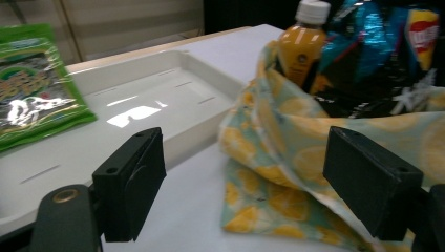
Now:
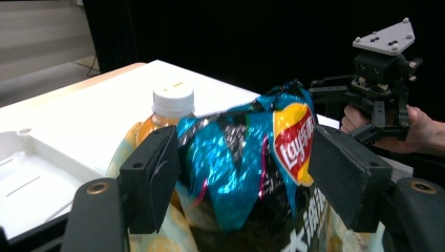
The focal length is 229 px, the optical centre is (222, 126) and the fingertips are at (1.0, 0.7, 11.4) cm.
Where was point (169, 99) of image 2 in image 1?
[313, 7]
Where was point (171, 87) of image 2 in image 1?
[314, 1]
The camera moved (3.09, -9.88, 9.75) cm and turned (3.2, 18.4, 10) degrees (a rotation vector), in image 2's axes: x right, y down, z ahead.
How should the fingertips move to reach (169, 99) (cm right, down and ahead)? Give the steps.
Same point in image 1: (313, 7)
Lens distortion: small
Without the rotation = (313, 7) rotated by (-3.2, -18.4, -10) degrees = (215, 22)
Shift in y = 22 - 99 = -77 px
Pixels from centre = 22 - 126 = -104 px
Depth = (focal length · move down - pixels from centre · move ahead) / shift = (229 · (-9.88) - (-104) · 9.75) / (-77) = (-2262.52 - (-1014)) / (-77) = -1248.52 / (-77) = 16.2 cm
Right of the camera = (x - centre x) · depth / focal length = (169 - 222) · 16.2 / 229 = -3.7 cm
Down from the camera = (y - centre y) · depth / focal length = (99 - 126) · 16.2 / 229 = -1.9 cm
From the fingertips = (right, down, depth) - fingertips = (-3.7, -1.9, 16.2) - (1.0, 0.7, 11.4) = (-4.7, -2.6, 4.8) cm
Between the fingers? no
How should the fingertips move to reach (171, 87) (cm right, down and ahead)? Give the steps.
Same point in image 1: (314, 1)
Lens distortion: small
Without the rotation = (314, 1) rotated by (-3.2, -18.4, -10) degrees = (215, 17)
Shift in y = 17 - 87 = -70 px
Pixels from centre = 17 - 126 = -109 px
Depth = (focal length · move down - pixels from centre · move ahead) / shift = (229 · (-9.88) - (-109) · 9.75) / (-70) = (-2262.52 - (-1062.75)) / (-70) = -1199.77 / (-70) = 17.1 cm
Right of the camera = (x - centre x) · depth / focal length = (171 - 222) · 17.1 / 229 = -3.8 cm
Down from the camera = (y - centre y) · depth / focal length = (87 - 126) · 17.1 / 229 = -2.9 cm
From the fingertips = (right, down, depth) - fingertips = (-3.8, -2.9, 17.1) - (1.0, 0.7, 11.4) = (-4.8, -3.6, 5.7) cm
Between the fingers? no
